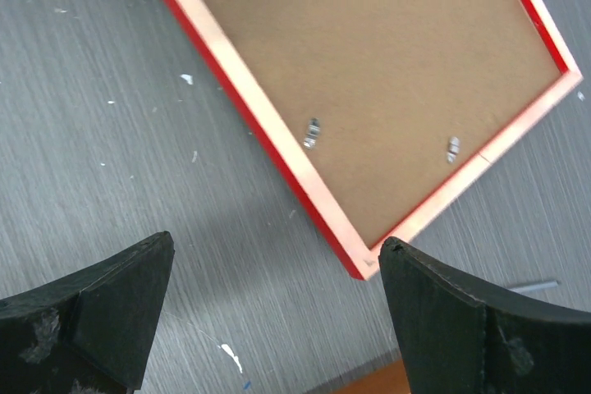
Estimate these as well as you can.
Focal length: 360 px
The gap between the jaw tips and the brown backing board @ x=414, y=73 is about twenty-five centimetres.
